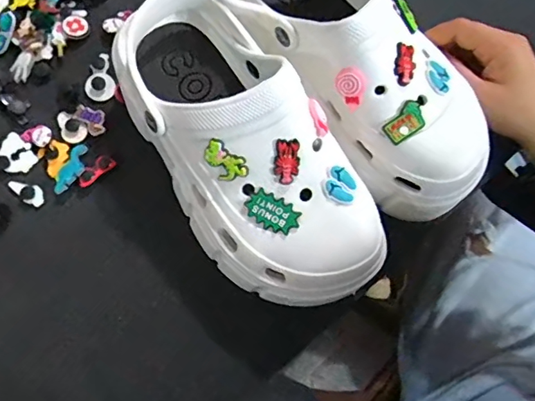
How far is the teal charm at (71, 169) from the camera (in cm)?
39.0
